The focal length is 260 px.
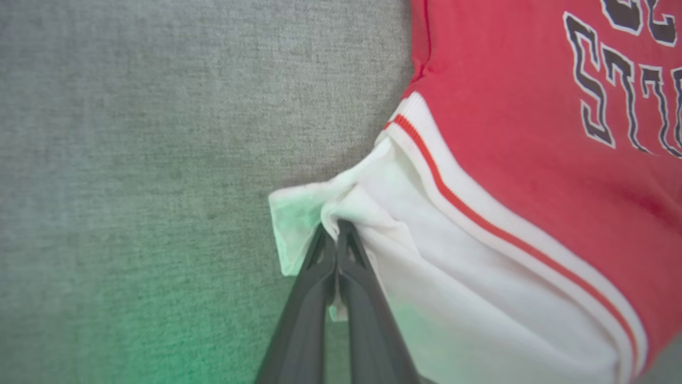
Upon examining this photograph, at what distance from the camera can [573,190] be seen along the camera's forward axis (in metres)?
0.118

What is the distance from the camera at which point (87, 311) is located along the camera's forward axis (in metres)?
0.076

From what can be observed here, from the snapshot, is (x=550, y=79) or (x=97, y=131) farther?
(x=550, y=79)

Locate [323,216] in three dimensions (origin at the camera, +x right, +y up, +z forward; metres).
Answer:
(-0.006, -0.010, 0.083)

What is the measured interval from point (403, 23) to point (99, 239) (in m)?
0.129

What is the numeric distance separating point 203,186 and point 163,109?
0.027 metres

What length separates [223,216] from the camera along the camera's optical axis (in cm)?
8.5

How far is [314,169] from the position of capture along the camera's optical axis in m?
0.091

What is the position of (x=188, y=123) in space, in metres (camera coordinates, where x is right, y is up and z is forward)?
(-0.049, 0.020, 0.083)

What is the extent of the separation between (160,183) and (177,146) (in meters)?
0.012

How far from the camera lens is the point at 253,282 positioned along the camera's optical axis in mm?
87

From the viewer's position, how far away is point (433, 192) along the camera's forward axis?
3.81 inches

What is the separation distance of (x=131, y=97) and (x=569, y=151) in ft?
0.574

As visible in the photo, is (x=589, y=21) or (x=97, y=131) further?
(x=589, y=21)

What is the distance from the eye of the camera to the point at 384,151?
9.2 cm

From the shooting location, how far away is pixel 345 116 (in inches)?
3.71

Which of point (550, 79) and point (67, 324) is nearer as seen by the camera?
point (67, 324)

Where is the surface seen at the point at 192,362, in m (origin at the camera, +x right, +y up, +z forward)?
(-0.048, -0.058, 0.082)

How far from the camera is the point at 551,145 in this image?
0.373 ft

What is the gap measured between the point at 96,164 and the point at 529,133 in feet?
0.531

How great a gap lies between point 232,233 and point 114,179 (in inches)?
1.53
